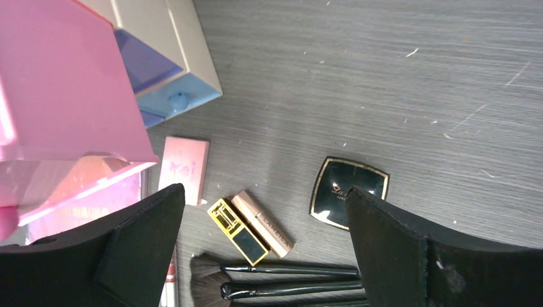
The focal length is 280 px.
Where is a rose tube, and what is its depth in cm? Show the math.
Pixel: (262, 220)
Opposite edges: (236, 194), (288, 252)
Size in the image = √((288 − 236)² + (252 − 194)²) = 78 px
Actual size ≈ 7.8 cm
Depth = focal length × actual size ÷ size in the image = 280 × 7.8 ÷ 78 = 28.0 cm
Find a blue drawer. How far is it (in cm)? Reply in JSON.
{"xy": [168, 96], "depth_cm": 27.3}
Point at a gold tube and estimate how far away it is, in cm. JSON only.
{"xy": [239, 231], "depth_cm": 28.5}
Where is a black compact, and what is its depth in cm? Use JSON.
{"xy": [349, 192], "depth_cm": 14.2}
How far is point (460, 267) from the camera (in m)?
0.060
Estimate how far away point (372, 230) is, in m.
0.110
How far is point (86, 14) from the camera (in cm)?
14.1
